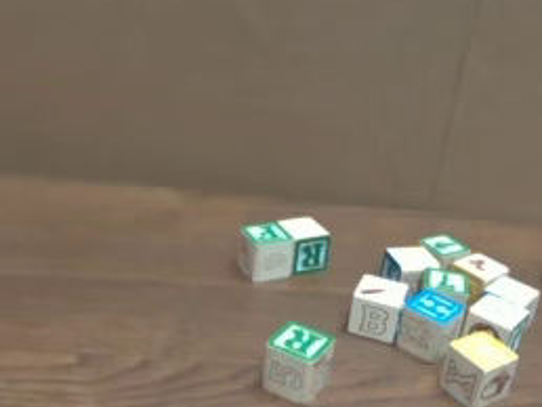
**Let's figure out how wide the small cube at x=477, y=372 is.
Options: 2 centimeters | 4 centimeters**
4 centimeters

